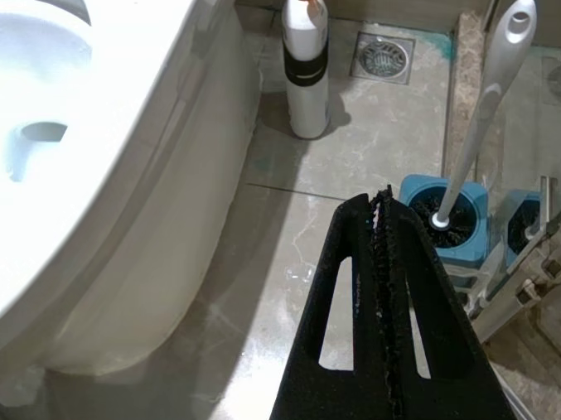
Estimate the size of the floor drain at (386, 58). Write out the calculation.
True size: about 9.2 cm
Edge pixels: (355, 54), (409, 62)
Size in pixels = sqrt((409 - 355)^2 + (62 - 54)^2) = 55 px
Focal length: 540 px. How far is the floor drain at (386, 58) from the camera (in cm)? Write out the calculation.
Distance from the camera = focal length * true size / size in pixels = 540 * 9.2 / 55 = 90.3 cm
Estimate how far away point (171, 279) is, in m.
0.652
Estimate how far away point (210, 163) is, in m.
0.695
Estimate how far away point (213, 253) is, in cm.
75.0
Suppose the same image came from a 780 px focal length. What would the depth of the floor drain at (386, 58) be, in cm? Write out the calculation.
Distance from the camera = focal length * true size / size in pixels = 780 * 9.2 / 55 = 130.5 cm
